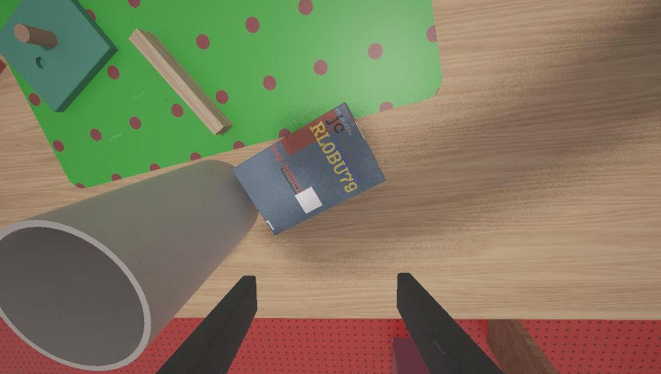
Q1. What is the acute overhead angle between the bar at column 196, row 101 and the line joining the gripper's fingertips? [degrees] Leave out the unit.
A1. 51

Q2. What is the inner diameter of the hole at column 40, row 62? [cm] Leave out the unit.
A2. 0.9

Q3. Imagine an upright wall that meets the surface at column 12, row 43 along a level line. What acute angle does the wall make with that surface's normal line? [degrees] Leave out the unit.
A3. 0

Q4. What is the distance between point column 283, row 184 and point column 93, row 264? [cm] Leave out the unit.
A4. 13.2

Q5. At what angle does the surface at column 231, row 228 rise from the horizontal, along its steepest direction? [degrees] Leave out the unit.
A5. 90

